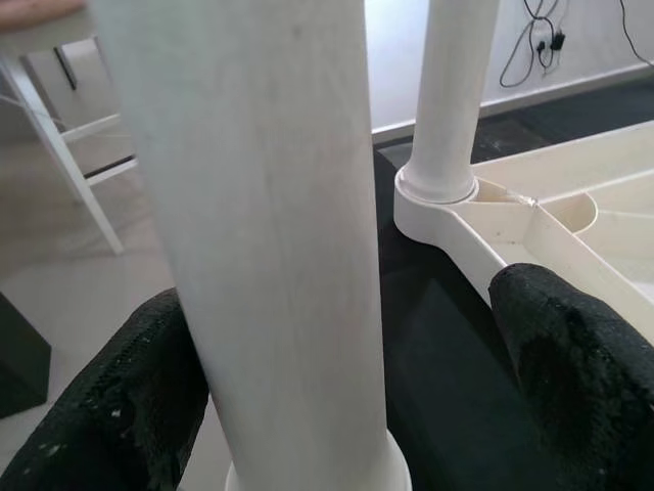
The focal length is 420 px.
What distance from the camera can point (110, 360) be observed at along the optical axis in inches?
2.67

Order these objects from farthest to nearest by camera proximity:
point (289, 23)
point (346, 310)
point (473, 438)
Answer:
point (473, 438), point (346, 310), point (289, 23)

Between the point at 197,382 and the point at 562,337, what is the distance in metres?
0.066

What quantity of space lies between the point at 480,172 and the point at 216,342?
30.8cm

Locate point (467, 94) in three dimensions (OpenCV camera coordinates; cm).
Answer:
(9.5, -9.7, 27.8)

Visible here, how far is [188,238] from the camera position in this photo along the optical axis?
62 mm

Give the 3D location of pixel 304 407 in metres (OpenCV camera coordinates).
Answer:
(-0.004, 0.031, 0.076)

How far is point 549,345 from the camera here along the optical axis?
0.073 metres

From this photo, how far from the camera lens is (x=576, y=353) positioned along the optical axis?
65mm

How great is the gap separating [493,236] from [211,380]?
0.908 feet

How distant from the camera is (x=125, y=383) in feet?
0.209

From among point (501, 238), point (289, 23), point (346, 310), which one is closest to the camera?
point (289, 23)

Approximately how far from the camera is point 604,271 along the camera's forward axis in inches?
9.71

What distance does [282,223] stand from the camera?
61 millimetres

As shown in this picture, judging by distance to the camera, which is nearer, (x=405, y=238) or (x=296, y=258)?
(x=296, y=258)

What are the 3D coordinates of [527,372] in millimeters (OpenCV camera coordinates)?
(40, 26, 81)

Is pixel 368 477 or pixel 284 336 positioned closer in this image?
pixel 284 336

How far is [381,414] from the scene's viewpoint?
0.092 metres

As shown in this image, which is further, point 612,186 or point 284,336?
point 612,186

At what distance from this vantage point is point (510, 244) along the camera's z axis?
31.4cm

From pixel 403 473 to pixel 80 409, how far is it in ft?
0.262
